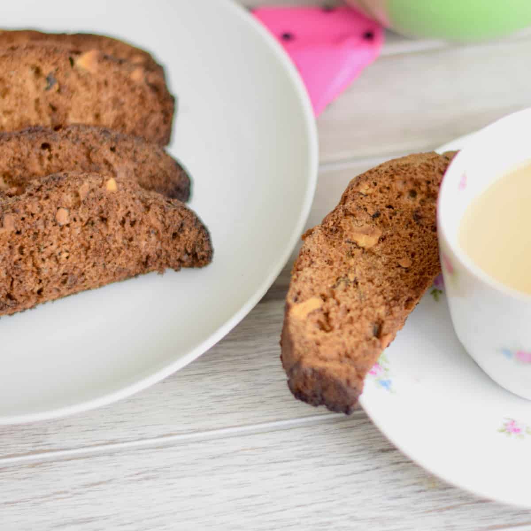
the biscotti leaning on saucer @ x=361, y=278 width, estimated ... 1.7 in
